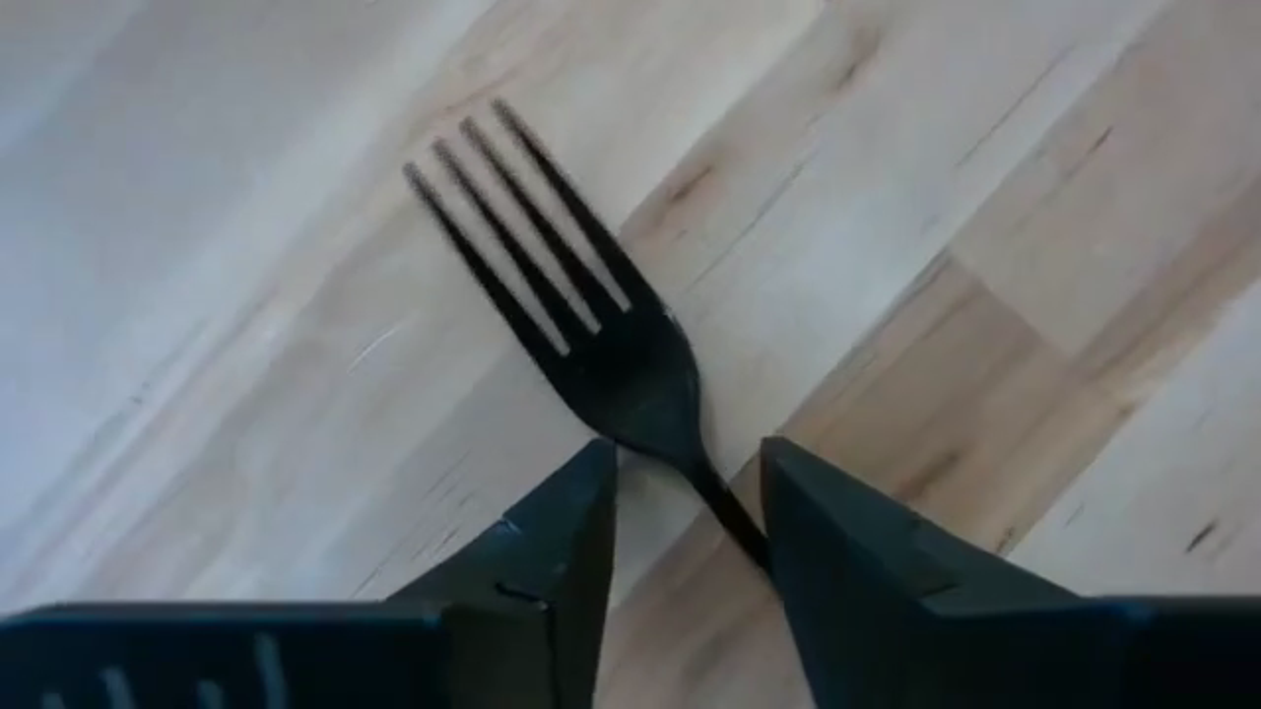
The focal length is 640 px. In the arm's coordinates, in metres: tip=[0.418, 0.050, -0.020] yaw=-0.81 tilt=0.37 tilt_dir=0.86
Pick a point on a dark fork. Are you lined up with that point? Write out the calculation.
Dark fork: at (623, 377)
Going straight down, the gripper lands at: (693, 471)
Error right in the picture ≈ -0.011 m
Error up in the picture ≈ 0.016 m
Picture right, in the arm's axes = (cos(yaw), sin(yaw)) = (cos(-0.81), sin(-0.81)) = (0.689, -0.724)
Picture up, in the arm's axes = (-sin(yaw), cos(yaw)) = (0.724, 0.689)
Move = error right * picture right + error up * picture up = -0.011 * (0.689, -0.724) + 0.016 * (0.724, 0.689) = (0.004, 0.019) m
New position = tip + move = (0.418, 0.050) + (0.004, 0.019) = (0.422, 0.069) m
Length of the move = sqrt(0.004^2 + 0.019^2) = 0.019 m
Lined up (within 0.02 m)? 0.019 < 0.02, so yes
